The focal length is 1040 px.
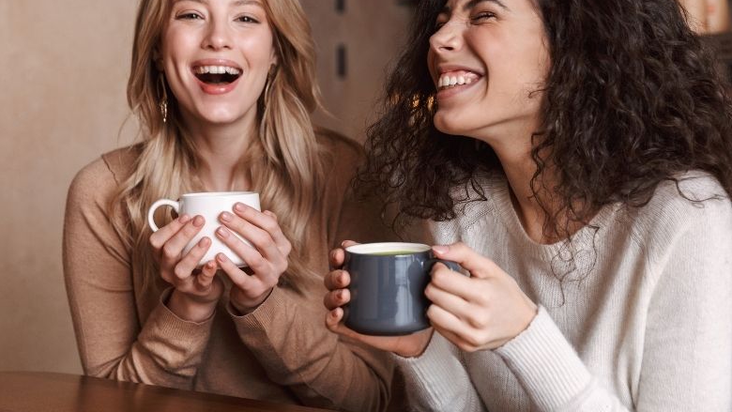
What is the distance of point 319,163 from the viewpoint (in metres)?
1.73

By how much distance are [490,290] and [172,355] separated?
1.87ft

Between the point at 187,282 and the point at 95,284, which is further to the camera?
the point at 95,284

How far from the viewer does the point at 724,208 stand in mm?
1222

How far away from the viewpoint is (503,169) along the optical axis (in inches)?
59.6

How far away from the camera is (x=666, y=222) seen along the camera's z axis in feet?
4.01

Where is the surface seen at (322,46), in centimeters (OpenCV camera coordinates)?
(-22, -80, 519)

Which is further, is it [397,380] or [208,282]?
[397,380]

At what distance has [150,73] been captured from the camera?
1.77 m

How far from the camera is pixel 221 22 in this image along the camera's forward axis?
166 centimetres

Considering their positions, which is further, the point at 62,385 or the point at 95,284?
the point at 95,284

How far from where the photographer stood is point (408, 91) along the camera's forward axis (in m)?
1.59

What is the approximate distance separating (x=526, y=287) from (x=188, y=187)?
61 cm

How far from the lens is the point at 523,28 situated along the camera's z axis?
1.36m

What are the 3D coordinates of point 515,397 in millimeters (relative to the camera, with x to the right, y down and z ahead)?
(198, 253, 1375)

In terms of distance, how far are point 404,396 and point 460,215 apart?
0.30m

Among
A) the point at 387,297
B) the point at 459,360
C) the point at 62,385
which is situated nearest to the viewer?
the point at 387,297

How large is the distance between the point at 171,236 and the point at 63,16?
5.10ft

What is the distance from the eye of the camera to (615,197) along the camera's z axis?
4.29 ft

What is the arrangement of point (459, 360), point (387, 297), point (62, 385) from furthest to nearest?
1. point (459, 360)
2. point (62, 385)
3. point (387, 297)

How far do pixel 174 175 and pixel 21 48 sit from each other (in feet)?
3.41

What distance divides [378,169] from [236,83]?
272 mm

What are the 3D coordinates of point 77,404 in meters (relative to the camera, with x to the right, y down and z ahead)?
(-0.30, 0.21, 1.10)
